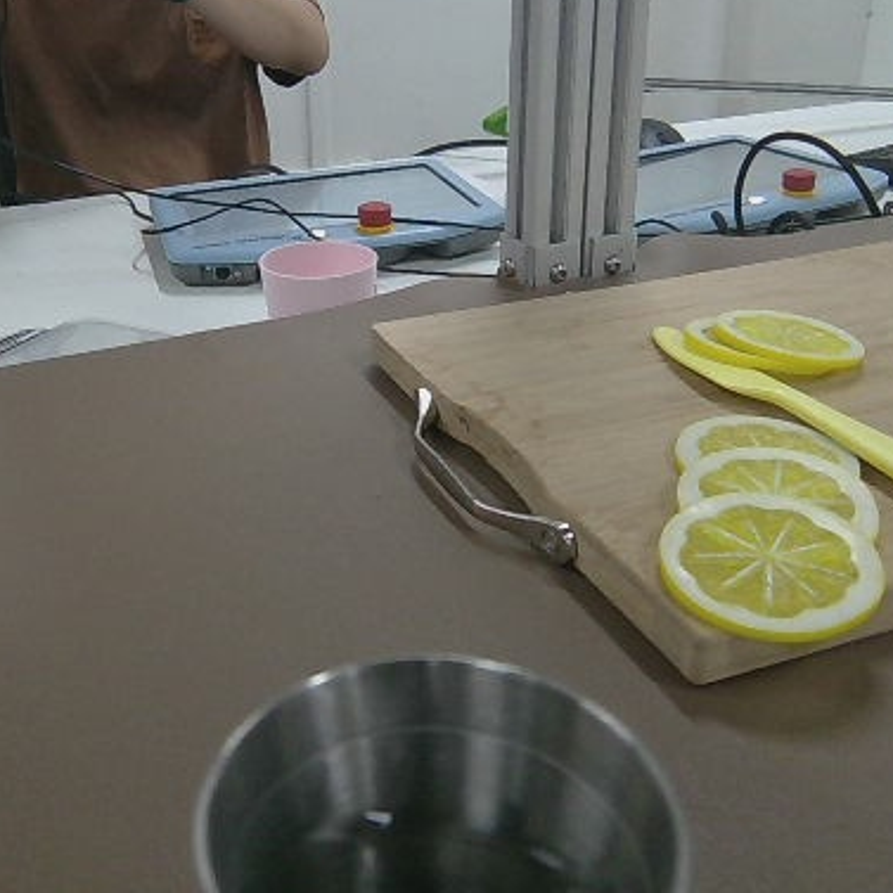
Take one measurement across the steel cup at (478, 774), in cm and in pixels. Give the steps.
Real size ≈ 9.9 cm
Endpoints: (207, 774), (662, 774)
Size in pixels = 662 − 207 = 455 px
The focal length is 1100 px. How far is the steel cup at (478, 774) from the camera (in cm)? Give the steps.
Depth = focal length × real size ÷ size in pixels = 1100 × 9.9 ÷ 455 = 23.9 cm
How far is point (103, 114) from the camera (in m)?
1.448
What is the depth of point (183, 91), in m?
1.474
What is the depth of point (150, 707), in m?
0.290
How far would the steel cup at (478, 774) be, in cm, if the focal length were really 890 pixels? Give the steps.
Depth = focal length × real size ÷ size in pixels = 890 × 9.9 ÷ 455 = 19.4 cm
